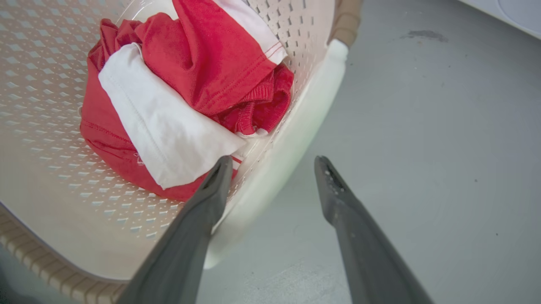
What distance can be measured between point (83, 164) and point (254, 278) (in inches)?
8.79

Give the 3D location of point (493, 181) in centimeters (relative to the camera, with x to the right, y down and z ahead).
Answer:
(25.0, 3.4, 21.8)

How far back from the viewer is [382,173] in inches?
9.15

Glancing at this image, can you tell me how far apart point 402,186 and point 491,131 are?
117mm

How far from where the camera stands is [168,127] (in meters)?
0.206

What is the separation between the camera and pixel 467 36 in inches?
8.80

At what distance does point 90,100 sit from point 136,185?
10.4 cm

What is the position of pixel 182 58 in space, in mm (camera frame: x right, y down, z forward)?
(-87, -93, 207)

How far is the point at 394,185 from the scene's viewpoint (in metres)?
0.231

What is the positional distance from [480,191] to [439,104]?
0.348 ft

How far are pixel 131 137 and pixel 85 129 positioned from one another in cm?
6.5

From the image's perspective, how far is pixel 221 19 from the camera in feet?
0.707

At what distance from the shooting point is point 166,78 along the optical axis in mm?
206

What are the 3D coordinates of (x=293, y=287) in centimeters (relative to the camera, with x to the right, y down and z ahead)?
(2.9, 15.9, 23.8)

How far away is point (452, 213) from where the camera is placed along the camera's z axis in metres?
0.223

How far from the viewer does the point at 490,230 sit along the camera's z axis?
0.712 feet

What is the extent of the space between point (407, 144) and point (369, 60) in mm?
105

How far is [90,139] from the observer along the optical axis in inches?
8.79
